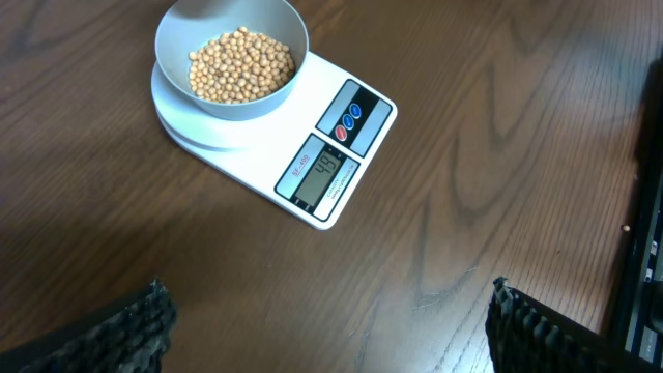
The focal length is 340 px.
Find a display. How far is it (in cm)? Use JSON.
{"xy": [323, 170], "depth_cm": 31.3}
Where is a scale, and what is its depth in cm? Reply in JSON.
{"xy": [297, 151], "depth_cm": 31.2}
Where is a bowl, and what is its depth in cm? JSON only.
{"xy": [197, 20], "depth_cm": 29.3}
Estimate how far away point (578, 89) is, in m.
0.402
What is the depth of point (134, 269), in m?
0.284
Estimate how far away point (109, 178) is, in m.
0.306
